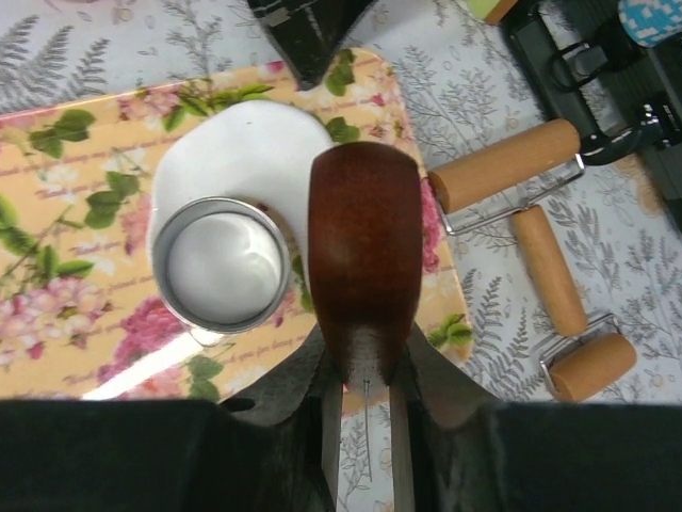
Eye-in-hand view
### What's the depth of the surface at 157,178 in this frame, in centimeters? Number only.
26.8

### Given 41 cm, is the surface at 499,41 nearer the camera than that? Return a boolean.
true

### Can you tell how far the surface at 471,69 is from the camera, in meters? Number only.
0.321

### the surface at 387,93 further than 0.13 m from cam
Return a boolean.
true

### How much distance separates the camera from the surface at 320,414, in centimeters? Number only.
7.2

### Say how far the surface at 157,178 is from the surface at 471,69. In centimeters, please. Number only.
22.1

